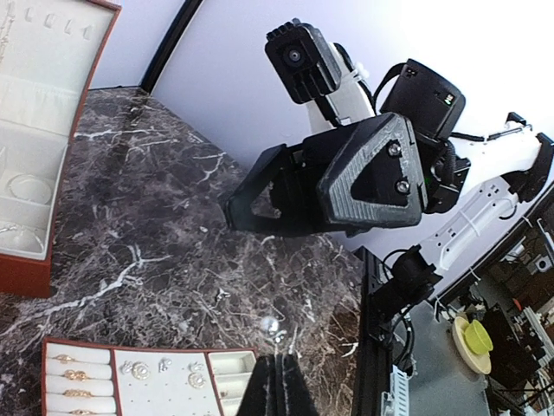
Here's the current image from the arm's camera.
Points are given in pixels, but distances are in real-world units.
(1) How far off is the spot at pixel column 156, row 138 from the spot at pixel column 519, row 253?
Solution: 92.3cm
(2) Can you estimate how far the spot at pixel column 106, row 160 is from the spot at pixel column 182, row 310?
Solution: 26.0cm
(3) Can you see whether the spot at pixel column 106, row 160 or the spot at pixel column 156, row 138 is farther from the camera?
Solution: The spot at pixel column 156, row 138
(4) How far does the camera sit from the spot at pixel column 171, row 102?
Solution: 75.0cm
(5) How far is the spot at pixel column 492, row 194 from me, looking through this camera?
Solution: 38.9cm
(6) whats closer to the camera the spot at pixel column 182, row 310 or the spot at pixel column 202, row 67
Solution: The spot at pixel column 182, row 310
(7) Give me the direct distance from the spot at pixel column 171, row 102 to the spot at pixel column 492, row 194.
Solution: 77.3cm
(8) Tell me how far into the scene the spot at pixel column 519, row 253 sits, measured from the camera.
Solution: 59.1cm
